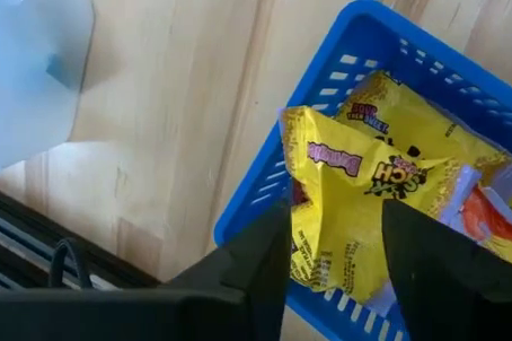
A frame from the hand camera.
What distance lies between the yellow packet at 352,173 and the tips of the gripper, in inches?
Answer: Distance from the fingertips to the yellow packet at 352,173: 1 in.
